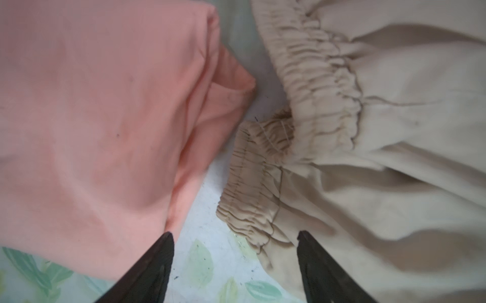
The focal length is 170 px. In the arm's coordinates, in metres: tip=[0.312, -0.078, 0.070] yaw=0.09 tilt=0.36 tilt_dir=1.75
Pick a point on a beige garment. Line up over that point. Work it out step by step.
Beige garment: at (362, 167)
Where the gripper would land: (237, 206)
Error right in the image ≈ 0.088 m
Error up in the image ≈ 0.033 m
Image right, in the arm's axes = (cos(yaw), sin(yaw)) = (cos(0.09), sin(0.09)) = (0.996, 0.090)
Image up, in the arm's axes = (-sin(yaw), cos(yaw)) = (-0.090, 0.996)
Move = error right · image right + error up · image up = 0.088 · (0.996, 0.090) + 0.033 · (-0.090, 0.996) = (0.085, 0.041) m
New position = tip + move = (0.312, -0.078) + (0.085, 0.041) = (0.397, -0.037) m
Distance to move = √(0.085² + 0.041²) = 0.094 m
Lined up to begin with (within 0.02 m)? 0.094 ≥ 0.02, so no
